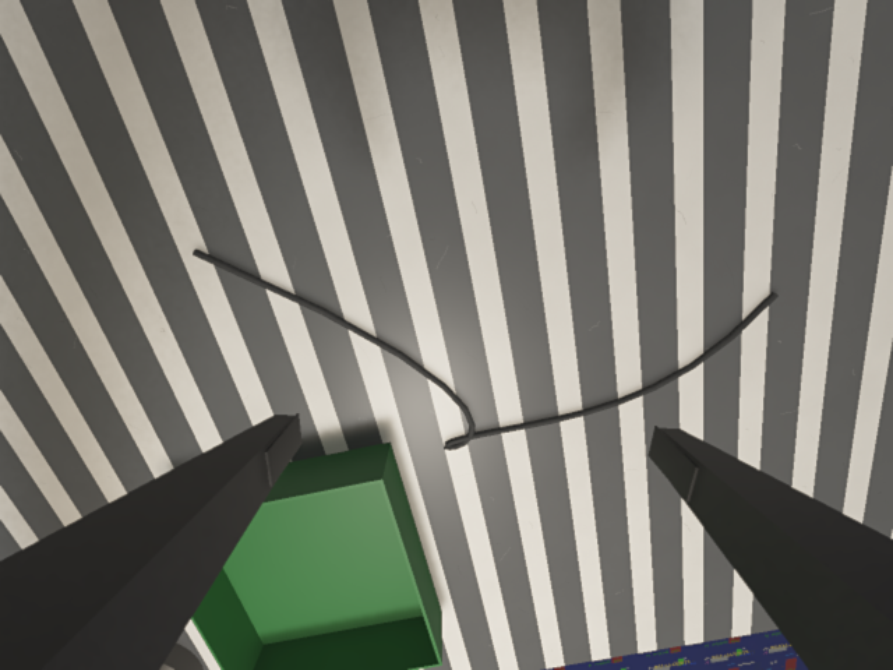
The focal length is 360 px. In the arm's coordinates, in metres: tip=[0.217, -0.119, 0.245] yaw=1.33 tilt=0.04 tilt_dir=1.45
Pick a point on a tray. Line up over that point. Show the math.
Tray: pixel (327, 575)
Going straight down, the gripper lands at: (453, 313)
Gap right in the picture ≈ -0.104 m
Gap up in the picture ≈ -0.242 m
Picture right, in the arm's axes = (cos(yaw), sin(yaw)) = (cos(1.33), sin(1.33)) = (0.238, 0.971)
Picture up, in the arm's axes = (-sin(yaw), cos(yaw)) = (-0.971, 0.238)
Move = gap right · picture right + gap up · picture up = -0.104 · (0.238, 0.971) + (-0.242) · (-0.971, 0.238) = (0.210, -0.159) m
Target = tip + move = (0.217, -0.119) + (0.210, -0.159) = (0.427, -0.278) m
Length of the move = √(0.210² + (-0.159)²) = 0.263 m
Already lined up (within 0.02 m)? 0.263 ≥ 0.02, so no
